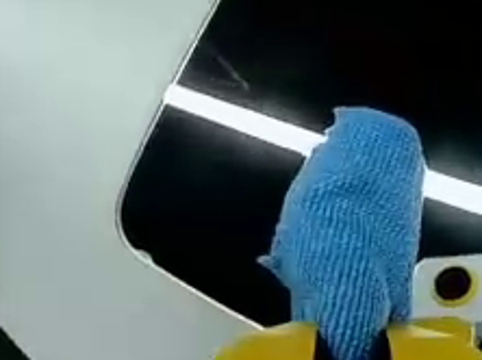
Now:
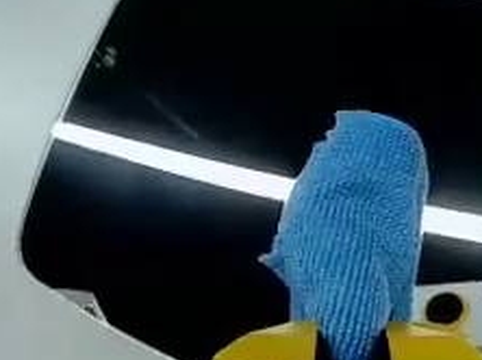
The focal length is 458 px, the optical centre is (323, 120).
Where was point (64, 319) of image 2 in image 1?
[162, 310]
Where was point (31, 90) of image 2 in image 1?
[124, 30]
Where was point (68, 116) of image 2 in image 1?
[178, 65]
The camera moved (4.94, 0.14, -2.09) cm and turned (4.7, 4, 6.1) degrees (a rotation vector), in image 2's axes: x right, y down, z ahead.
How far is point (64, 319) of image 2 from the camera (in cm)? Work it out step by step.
Match in image 1: (162, 310)
Lens distortion: too large to triangulate
Depth by eye ≈ 15.3 cm
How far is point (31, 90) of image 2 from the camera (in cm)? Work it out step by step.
Match in image 1: (124, 30)
Lens distortion: too large to triangulate
Depth by eye ≈ 21.1 cm
